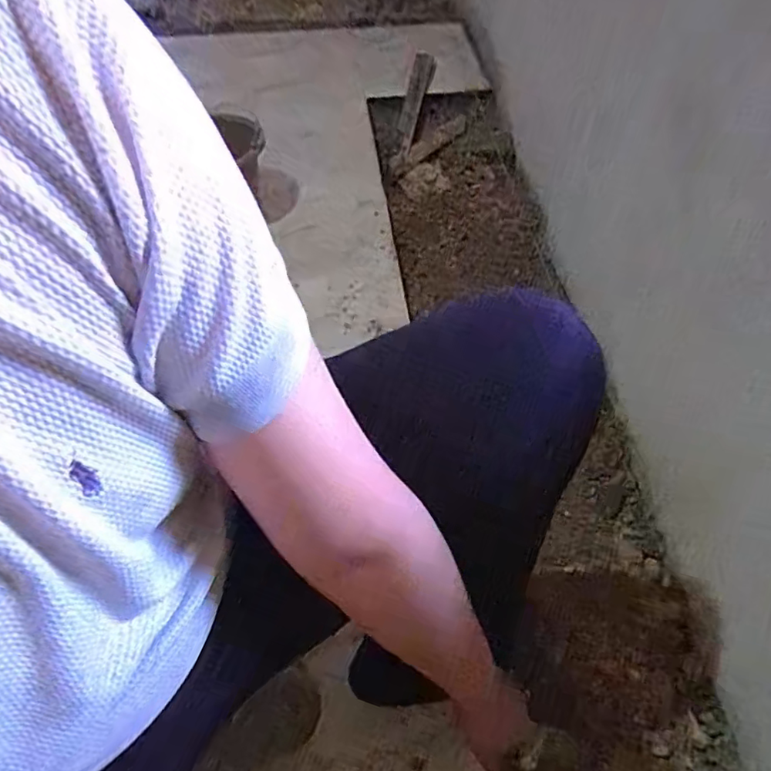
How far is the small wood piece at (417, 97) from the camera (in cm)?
159.6
